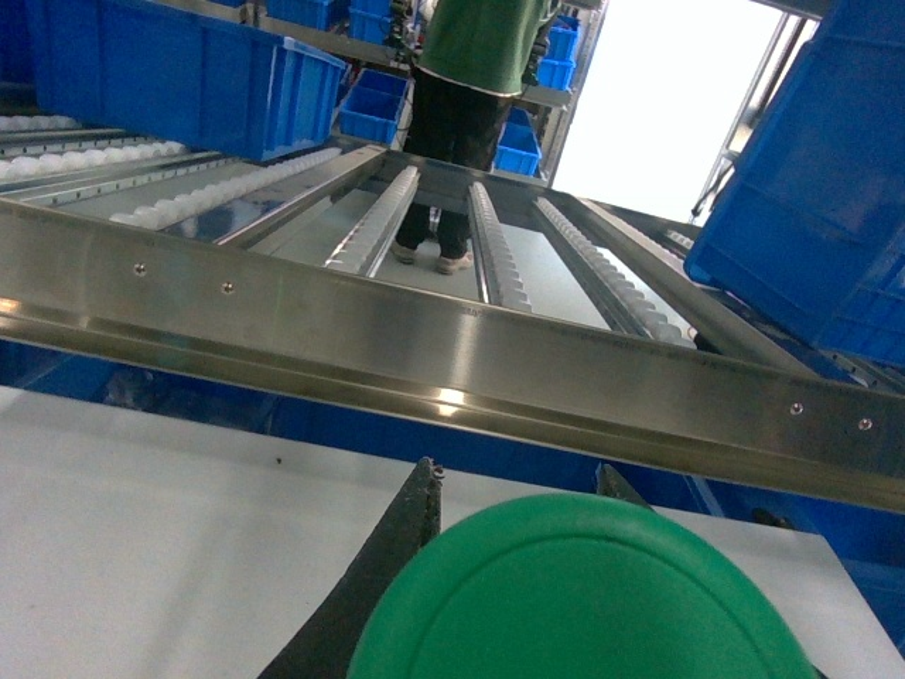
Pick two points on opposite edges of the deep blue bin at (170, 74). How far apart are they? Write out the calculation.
Real size ≈ 46.8 cm
Edges: (35, 42), (330, 112)
Size in pixels = √((330 − 35)² + (112 − 42)²) = 303 px
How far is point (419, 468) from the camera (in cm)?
9.5
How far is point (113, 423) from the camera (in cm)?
44.7
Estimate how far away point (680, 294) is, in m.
0.648
